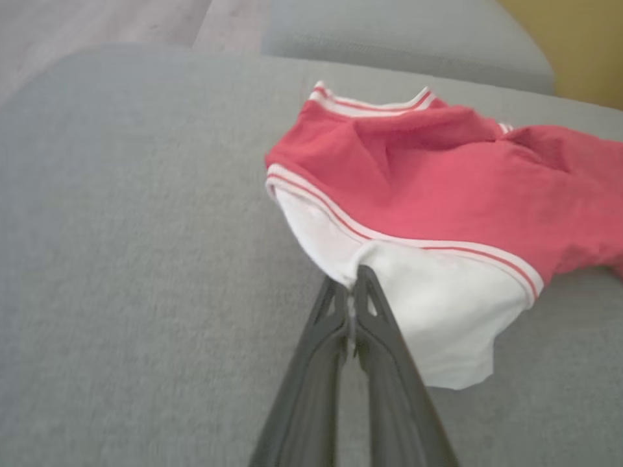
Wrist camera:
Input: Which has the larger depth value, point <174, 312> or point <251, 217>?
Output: My answer is point <251, 217>.
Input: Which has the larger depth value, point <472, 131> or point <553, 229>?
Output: My answer is point <472, 131>.
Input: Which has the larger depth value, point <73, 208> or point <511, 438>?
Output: My answer is point <73, 208>.
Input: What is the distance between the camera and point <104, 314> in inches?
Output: I'd say 7.1 inches.
